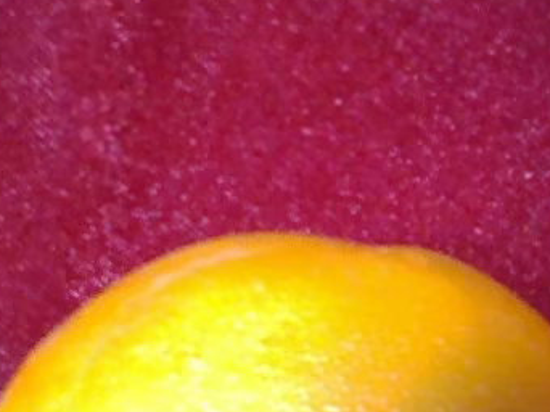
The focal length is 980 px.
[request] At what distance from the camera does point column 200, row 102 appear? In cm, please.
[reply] about 12.6 cm
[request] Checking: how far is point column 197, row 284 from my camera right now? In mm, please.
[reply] about 91 mm
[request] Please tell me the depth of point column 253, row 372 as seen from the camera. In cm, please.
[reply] about 8.3 cm
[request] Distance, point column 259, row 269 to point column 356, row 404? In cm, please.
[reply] about 1.7 cm
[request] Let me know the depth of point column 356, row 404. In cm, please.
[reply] about 8.1 cm
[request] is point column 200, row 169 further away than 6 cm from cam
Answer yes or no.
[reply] yes
